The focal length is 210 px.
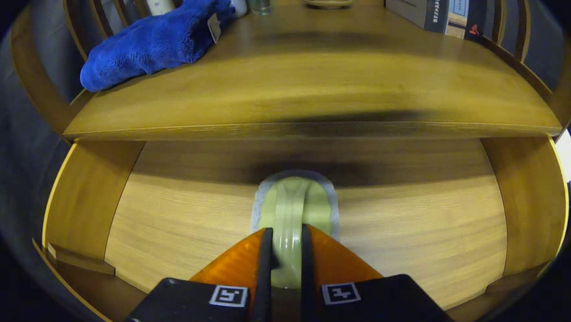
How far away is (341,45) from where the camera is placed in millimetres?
147

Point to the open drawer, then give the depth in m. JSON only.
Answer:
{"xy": [176, 229], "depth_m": 0.198}

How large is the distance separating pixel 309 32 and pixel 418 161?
0.196 m

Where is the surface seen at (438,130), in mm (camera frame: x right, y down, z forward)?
(77, -16, 87)

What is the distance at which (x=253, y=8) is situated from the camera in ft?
0.827

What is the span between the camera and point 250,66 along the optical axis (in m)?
0.139

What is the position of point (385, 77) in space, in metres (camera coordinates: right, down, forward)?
(0.062, -0.058, 0.111)

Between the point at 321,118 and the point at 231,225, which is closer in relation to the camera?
the point at 321,118

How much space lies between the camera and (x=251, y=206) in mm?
206

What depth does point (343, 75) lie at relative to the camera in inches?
4.59

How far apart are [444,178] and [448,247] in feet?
0.288

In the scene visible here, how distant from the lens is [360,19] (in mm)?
205

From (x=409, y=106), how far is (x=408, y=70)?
0.153 ft

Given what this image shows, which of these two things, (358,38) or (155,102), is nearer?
(155,102)

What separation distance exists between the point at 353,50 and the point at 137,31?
19.2 cm

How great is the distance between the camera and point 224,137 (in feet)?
0.358

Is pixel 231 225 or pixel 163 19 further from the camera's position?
pixel 231 225

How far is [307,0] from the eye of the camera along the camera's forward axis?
0.244 m

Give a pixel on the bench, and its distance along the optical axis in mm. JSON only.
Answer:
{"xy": [320, 92], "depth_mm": 108}

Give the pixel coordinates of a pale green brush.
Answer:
(292,210)
